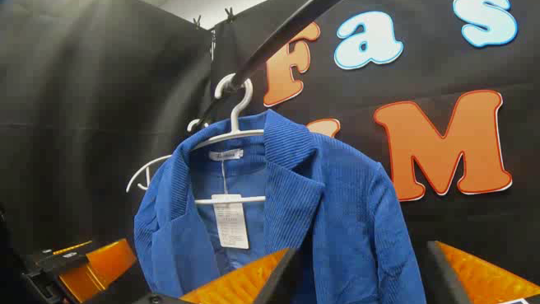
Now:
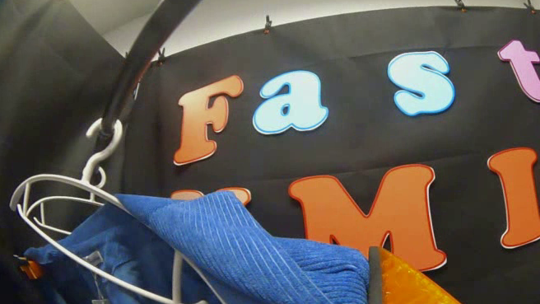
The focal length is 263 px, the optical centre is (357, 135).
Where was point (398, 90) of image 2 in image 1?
[465, 24]
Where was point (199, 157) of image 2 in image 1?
[288, 97]
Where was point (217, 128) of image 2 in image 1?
[302, 69]
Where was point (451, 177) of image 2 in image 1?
[517, 101]
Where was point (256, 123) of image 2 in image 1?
[337, 60]
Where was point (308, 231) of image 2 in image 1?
[392, 153]
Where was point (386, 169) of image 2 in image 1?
[459, 94]
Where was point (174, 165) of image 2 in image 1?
[264, 106]
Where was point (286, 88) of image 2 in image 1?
[361, 28]
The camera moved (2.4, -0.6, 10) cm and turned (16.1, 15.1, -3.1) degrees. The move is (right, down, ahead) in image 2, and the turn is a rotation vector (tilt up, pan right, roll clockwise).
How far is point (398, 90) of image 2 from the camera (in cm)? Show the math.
Match in image 1: (465, 24)
Lens distortion: too large to triangulate
Depth ≈ 78.2 cm
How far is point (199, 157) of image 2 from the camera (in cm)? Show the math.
Match in image 1: (288, 97)
Lens distortion: too large to triangulate
Depth ≈ 75.0 cm
